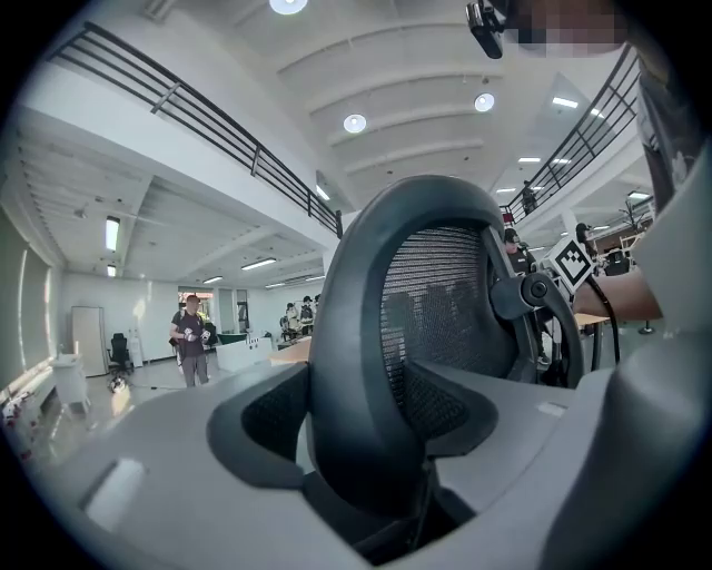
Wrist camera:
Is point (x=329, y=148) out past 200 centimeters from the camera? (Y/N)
Y

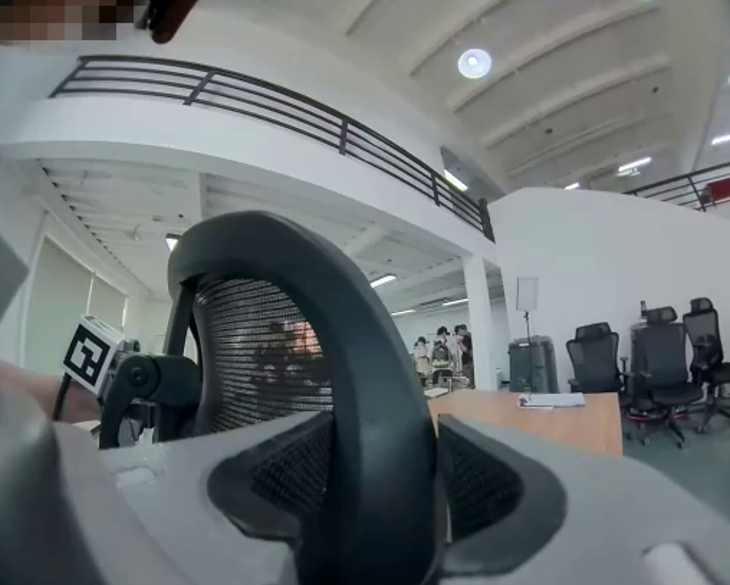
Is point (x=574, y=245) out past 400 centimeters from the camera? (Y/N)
N

